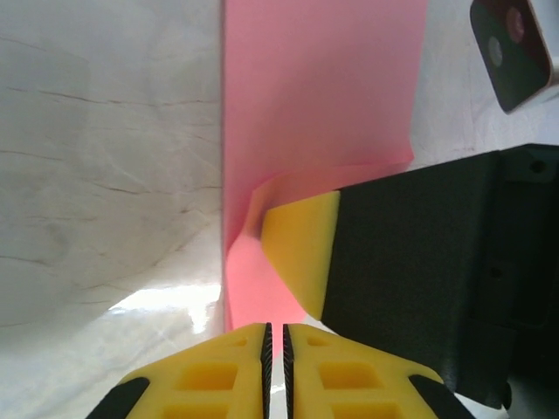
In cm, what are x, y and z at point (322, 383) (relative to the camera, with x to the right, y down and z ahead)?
(0.9, 3.3, 6.6)

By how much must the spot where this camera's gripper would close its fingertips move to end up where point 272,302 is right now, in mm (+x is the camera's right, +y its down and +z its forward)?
(-2, 1, 44)

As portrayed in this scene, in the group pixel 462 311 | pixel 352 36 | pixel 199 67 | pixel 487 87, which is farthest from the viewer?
pixel 487 87

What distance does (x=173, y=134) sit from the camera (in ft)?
0.319

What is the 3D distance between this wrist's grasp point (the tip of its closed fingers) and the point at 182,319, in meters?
0.039

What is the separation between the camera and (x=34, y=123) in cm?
7.8

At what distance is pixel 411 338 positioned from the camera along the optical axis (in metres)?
0.078

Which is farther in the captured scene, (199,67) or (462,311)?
(199,67)

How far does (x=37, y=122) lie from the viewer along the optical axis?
0.079 m

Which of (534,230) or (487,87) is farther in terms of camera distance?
(487,87)

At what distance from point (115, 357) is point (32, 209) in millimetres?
52

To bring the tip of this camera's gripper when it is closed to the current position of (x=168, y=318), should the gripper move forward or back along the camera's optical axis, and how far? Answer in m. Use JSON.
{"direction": "forward", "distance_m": 0.019}

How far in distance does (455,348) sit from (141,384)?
6.6cm

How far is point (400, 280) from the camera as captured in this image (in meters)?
0.080

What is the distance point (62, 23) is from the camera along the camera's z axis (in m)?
0.076

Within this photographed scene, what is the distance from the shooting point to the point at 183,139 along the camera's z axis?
3.91 inches

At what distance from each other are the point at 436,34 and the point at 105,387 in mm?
189

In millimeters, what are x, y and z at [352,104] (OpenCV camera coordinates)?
(30, -42, 134)

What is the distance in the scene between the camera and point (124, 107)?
3.47 inches

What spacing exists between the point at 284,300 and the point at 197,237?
0.050m

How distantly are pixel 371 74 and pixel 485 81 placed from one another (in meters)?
0.093

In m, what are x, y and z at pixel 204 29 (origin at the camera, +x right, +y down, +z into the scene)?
(-0.019, -0.050, 0.095)

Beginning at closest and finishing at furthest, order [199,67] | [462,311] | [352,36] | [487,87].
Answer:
[462,311]
[199,67]
[352,36]
[487,87]

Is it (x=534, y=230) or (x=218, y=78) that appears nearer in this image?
(x=534, y=230)

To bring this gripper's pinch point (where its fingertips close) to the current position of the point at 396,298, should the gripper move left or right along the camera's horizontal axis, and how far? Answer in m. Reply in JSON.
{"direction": "right", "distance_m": 0.028}

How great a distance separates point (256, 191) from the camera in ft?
0.389

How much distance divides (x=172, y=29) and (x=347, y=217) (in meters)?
0.067
